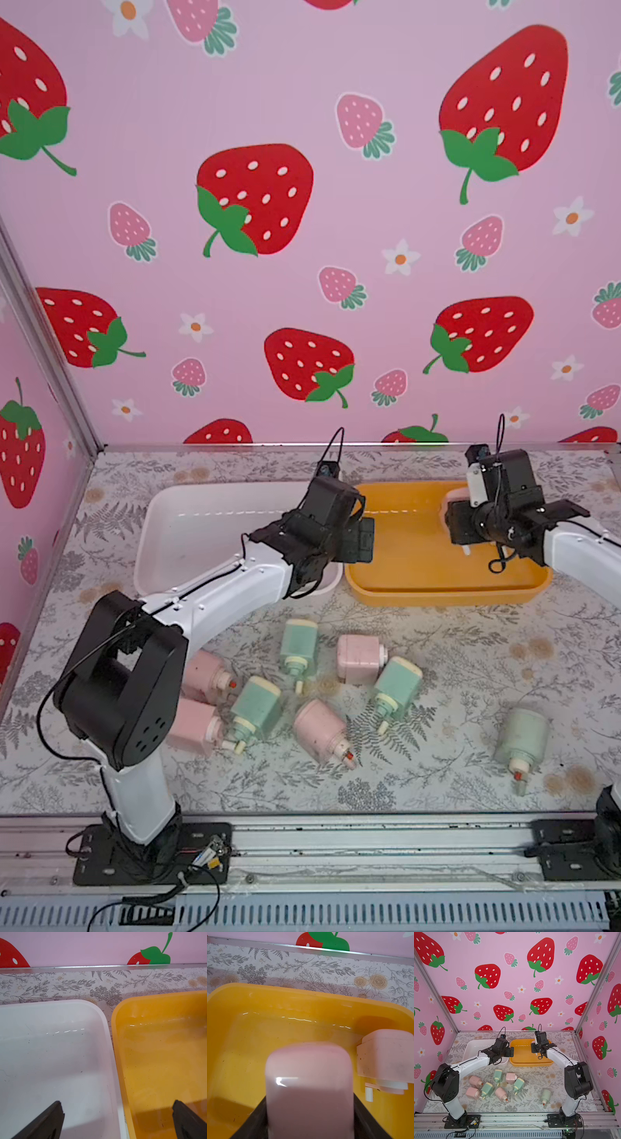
Please report the left/right offset of the shallow white plastic tray at 29,1057 from the gripper. Answer in a sentence.
I'd say 0.176 metres left.
What's the range from the camera to the shallow white plastic tray at 29,1057? Tell me briefly.
0.226 metres.
